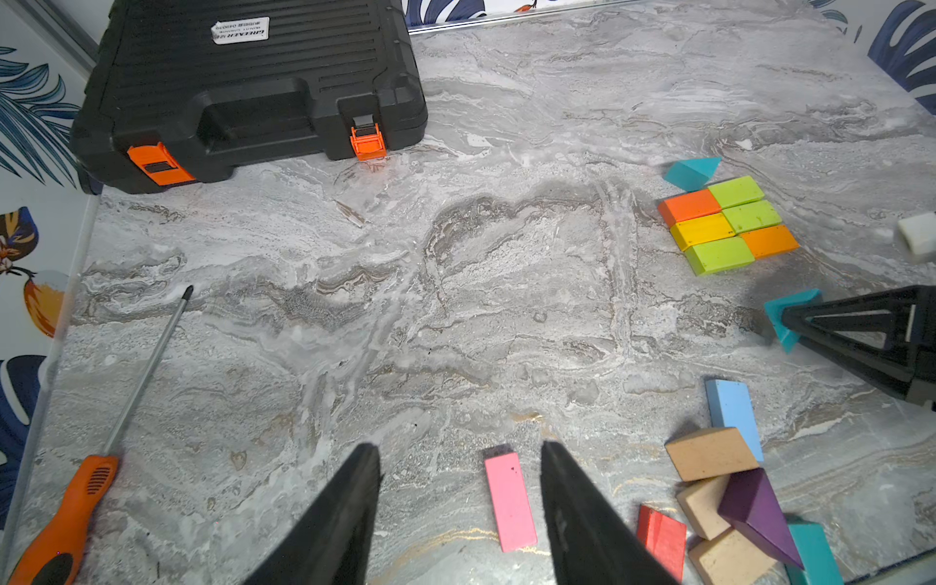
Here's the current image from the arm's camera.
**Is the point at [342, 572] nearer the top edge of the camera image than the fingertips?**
Nope.

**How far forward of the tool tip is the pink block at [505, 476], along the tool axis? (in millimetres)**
The pink block at [505, 476]: 109 mm.

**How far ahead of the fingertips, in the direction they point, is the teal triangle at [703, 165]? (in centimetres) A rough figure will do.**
34 cm more.

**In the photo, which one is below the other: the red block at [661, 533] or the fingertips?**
In the photo, the red block at [661, 533] is below the fingertips.

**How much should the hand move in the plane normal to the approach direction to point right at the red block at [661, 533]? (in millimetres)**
The sideways and vertical offset from the gripper's axis to the red block at [661, 533] is 157 mm right and 195 mm down.

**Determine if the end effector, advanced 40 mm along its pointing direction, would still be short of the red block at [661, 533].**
yep

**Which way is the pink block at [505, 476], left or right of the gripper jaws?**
Right, no doubt.

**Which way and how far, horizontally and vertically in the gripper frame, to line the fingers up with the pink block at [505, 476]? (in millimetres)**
In gripper coordinates, pointing the fingers straight at the pink block at [505, 476] calls for a shift of 36 mm right and 172 mm down.

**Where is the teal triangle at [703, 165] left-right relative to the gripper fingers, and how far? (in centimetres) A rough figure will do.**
Looks like 29 cm right.

